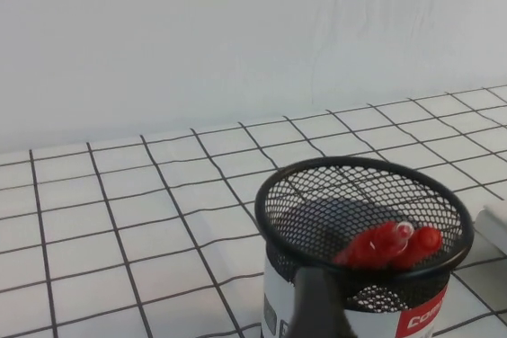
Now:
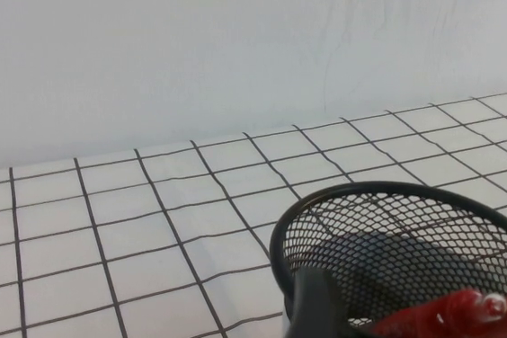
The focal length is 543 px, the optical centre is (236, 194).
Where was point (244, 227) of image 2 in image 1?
[238, 203]
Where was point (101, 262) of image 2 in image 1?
[112, 229]
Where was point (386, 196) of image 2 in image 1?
[349, 168]
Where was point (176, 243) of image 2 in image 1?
[178, 215]
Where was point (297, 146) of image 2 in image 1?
[287, 134]
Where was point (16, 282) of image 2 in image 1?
[40, 245]
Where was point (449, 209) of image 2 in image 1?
[399, 179]
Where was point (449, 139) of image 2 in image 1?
[423, 130]
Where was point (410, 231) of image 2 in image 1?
[369, 197]
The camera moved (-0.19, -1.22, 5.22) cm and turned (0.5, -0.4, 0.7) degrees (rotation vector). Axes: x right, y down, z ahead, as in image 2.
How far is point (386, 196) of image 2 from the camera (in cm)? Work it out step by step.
Match in image 1: (349, 168)
Lens distortion: small
Without the rotation = (349, 168) rotated by (-0.5, 0.4, -0.7) degrees = (353, 171)
Parallax in x = 353 - 386 = -33 px
Pixels from centre = 353 - 236 = 117 px
Depth = (focal length * move right - pixels from centre * move ahead) / parallax = (543 * (-0.19) - 117 * 5.22) / (-33) = (-103.17 - 610.74) / (-33) = -713.91 / (-33) = 21.6 cm
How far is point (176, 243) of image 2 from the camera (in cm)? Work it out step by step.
Match in image 1: (178, 215)
Lens distortion: small
Without the rotation = (178, 215) rotated by (-0.5, 0.4, -0.7) degrees = (182, 220)
Parallax in y = 220 - 243 = -23 px
Pixels from centre = 220 - 194 = 26 px
Depth = (focal length * move down - pixels from centre * move ahead) / parallax = (543 * (-1.22) - 26 * 5.22) / (-23) = (-662.46 - 135.72) / (-23) = -798.18 / (-23) = 34.7 cm
